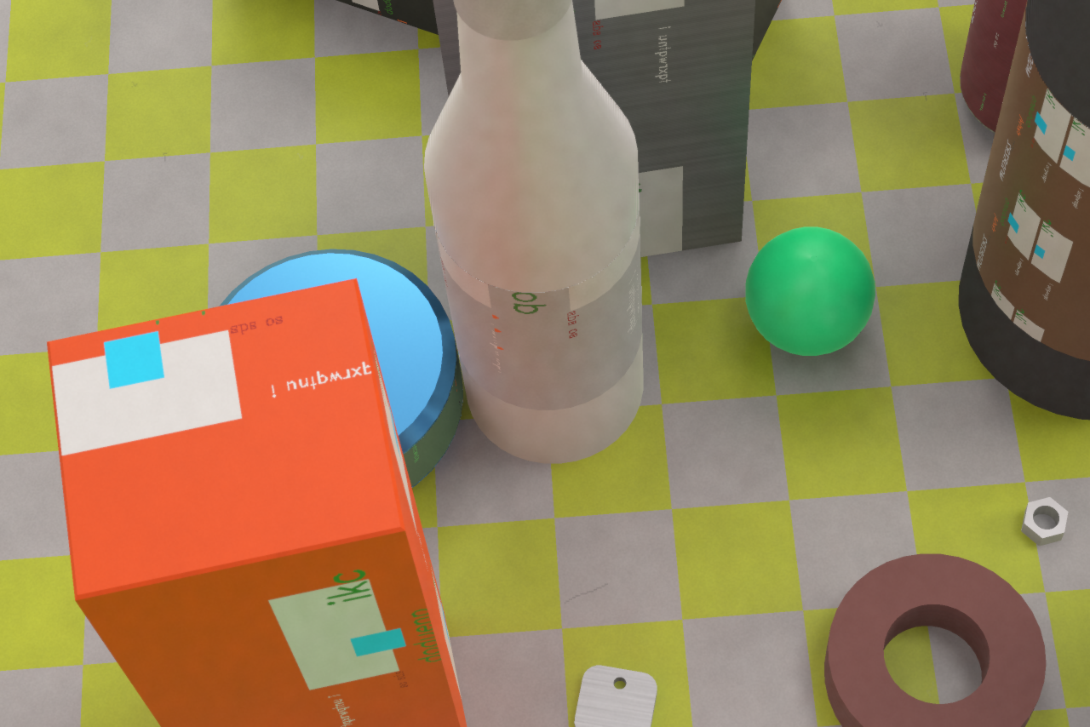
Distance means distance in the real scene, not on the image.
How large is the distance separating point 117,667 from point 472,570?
0.385 feet

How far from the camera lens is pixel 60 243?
75.4 centimetres

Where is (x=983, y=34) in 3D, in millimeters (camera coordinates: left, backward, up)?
(-148, -717, 111)

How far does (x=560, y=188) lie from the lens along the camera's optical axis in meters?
0.569

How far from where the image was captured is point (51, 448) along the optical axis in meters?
0.717

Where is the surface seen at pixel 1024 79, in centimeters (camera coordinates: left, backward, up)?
(-13.4, -59.4, 7.9)

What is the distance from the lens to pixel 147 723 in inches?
26.38

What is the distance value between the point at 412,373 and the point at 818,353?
134 mm

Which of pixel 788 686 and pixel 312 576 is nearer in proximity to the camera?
pixel 312 576

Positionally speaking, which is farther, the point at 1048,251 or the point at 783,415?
the point at 783,415

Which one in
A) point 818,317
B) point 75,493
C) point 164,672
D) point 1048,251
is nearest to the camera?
point 75,493

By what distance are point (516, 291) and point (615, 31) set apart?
0.084 meters

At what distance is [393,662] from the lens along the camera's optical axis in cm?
52.9

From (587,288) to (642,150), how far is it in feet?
0.286

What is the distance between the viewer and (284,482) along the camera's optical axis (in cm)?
46.7

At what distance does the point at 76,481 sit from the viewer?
470 millimetres

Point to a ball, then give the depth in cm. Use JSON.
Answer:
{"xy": [810, 291], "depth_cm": 68.3}

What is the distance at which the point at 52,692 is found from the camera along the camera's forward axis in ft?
2.219
